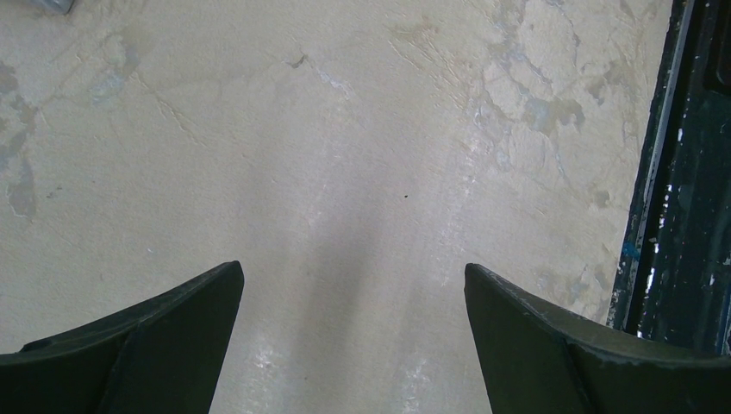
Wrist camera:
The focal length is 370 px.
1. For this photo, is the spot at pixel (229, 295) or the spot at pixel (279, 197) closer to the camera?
the spot at pixel (229, 295)
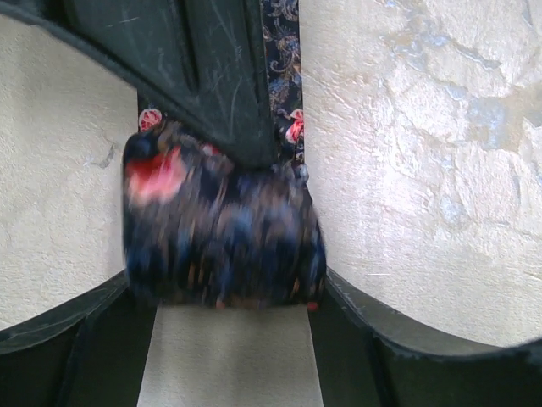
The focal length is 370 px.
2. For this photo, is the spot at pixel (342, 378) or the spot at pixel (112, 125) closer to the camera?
the spot at pixel (342, 378)
